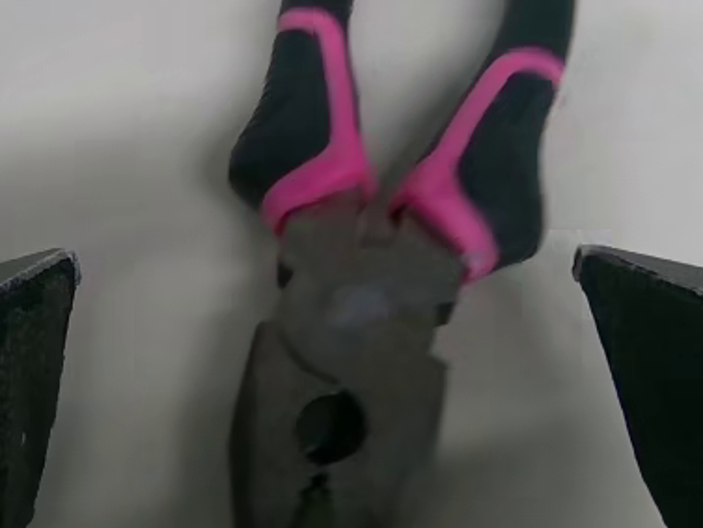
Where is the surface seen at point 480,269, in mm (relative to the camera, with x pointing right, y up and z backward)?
(18, -1, -107)

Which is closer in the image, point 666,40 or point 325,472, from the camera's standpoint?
point 325,472

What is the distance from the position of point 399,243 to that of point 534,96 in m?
0.04

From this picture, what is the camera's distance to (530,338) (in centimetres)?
11.1

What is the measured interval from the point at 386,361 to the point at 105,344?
4.3 centimetres

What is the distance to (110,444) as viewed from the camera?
9.7 centimetres

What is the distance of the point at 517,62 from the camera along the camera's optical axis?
12.7cm

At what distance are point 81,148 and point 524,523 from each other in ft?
0.30

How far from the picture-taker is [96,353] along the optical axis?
0.10 metres

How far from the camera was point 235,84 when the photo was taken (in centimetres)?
13.4

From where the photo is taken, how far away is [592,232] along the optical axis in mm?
121

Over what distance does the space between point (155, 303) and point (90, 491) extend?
0.096 feet

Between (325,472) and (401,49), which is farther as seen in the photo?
(401,49)

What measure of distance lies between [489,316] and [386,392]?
0.097 ft

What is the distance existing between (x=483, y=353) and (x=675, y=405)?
31 mm

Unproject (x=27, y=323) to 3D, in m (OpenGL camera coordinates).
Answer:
(-0.036, -0.007, -0.078)

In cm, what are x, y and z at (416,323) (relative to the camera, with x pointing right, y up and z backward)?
(0.8, -0.8, -9.6)

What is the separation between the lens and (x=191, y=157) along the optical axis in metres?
0.12

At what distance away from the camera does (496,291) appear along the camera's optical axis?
116 mm

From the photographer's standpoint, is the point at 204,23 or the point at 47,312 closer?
the point at 47,312

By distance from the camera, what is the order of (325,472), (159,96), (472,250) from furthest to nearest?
1. (159,96)
2. (472,250)
3. (325,472)

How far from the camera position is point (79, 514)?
0.09 metres

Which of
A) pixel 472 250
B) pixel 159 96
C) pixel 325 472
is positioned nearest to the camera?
pixel 325 472
